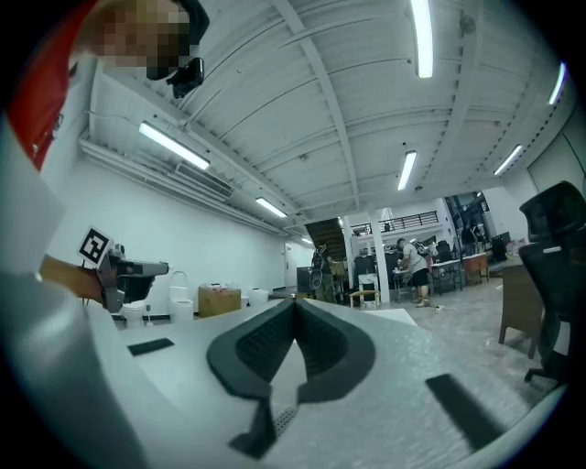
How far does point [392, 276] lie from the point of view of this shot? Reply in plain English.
I'd estimate 10.4ft.
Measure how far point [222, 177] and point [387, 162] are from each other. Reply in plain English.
My estimate is 11.0ft.
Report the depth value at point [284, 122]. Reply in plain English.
5.3ft, roughly.
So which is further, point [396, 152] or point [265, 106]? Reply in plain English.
Point [396, 152], I'd say.
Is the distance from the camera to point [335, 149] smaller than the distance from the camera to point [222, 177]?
Yep.
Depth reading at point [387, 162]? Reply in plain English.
Roughly 7.5ft.
